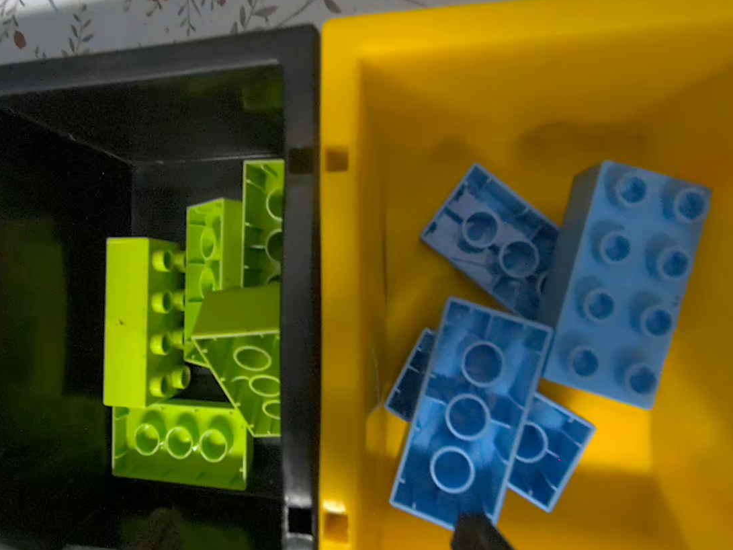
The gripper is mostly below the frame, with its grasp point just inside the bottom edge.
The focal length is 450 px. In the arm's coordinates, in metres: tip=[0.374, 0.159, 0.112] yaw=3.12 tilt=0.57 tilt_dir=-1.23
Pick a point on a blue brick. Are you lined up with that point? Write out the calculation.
Blue brick: pixel (486, 231)
Going straight down, the gripper lands at: (343, 499)
Offset right in the picture ~ 0.042 m
Offset up in the picture ~ 0.074 m
Picture right, in the arm's axes = (cos(yaw), sin(yaw)) = (cos(3.12), sin(3.12)) = (-1.000, 0.022)
Picture up, in the arm's axes = (-sin(yaw), cos(yaw)) = (-0.022, -1.000)
Move = offset right * picture right + offset up * picture up = 0.042 * (-1.000, 0.022) + 0.074 * (-0.022, -1.000) = (-0.044, -0.073) m
New position = tip + move = (0.374, 0.159) + (-0.044, -0.073) = (0.330, 0.086) m
Length of the move = sqrt((-0.044)**2 + (-0.073)**2) = 0.085 m
Lined up (within 0.02 m)? 0.085 >= 0.02, so no
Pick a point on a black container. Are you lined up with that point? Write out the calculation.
Black container: pixel (97, 142)
Going straight down, the gripper lands at: (343, 499)
Offset right in the picture ~ -0.111 m
Offset up in the picture ~ 0.111 m
Picture right, in the arm's axes = (cos(yaw), sin(yaw)) = (cos(3.12), sin(3.12)) = (-1.000, 0.022)
Picture up, in the arm's axes = (-sin(yaw), cos(yaw)) = (-0.022, -1.000)
Move = offset right * picture right + offset up * picture up = -0.111 * (-1.000, 0.022) + 0.111 * (-0.022, -1.000) = (0.109, -0.113) m
New position = tip + move = (0.374, 0.159) + (0.109, -0.113) = (0.483, 0.046) m
Length of the move = sqrt(0.109**2 + (-0.113)**2) = 0.157 m
Lined up (within 0.02 m)? 0.157 >= 0.02, so no
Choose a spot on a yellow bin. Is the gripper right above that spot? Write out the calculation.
Yellow bin: pixel (715, 548)
Going straight down, the gripper lands at: (343, 499)
Offset right in the picture ~ 0.104 m
Offset up in the picture ~ -0.019 m
Picture right, in the arm's axes = (cos(yaw), sin(yaw)) = (cos(3.12), sin(3.12)) = (-1.000, 0.022)
Picture up, in the arm's axes = (-sin(yaw), cos(yaw)) = (-0.022, -1.000)
Move = offset right * picture right + offset up * picture up = 0.104 * (-1.000, 0.022) + (-0.019) * (-0.022, -1.000) = (-0.104, 0.021) m
New position = tip + move = (0.374, 0.159) + (-0.104, 0.021) = (0.270, 0.180) m
Length of the move = sqrt((-0.104)**2 + 0.021**2) = 0.106 m
Lined up (within 0.02 m)? 0.106 >= 0.02, so no
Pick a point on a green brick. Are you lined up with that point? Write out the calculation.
Green brick: pixel (177, 442)
Going straight down, the gripper lands at: (343, 499)
Offset right in the picture ~ -0.088 m
Offset up in the picture ~ -0.009 m, ignoring height (the point only appears above the landing spot because of the viewpoint)
Picture right, in the arm's axes = (cos(yaw), sin(yaw)) = (cos(3.12), sin(3.12)) = (-1.000, 0.022)
Picture up, in the arm's axes = (-sin(yaw), cos(yaw)) = (-0.022, -1.000)
Move = offset right * picture right + offset up * picture up = -0.088 * (-1.000, 0.022) + (-0.009) * (-0.022, -1.000) = (0.088, 0.007) m
New position = tip + move = (0.374, 0.159) + (0.088, 0.007) = (0.462, 0.166) m
Length of the move = sqrt(0.088**2 + 0.007**2) = 0.088 m
Lined up (within 0.02 m)? 0.088 >= 0.02, so no
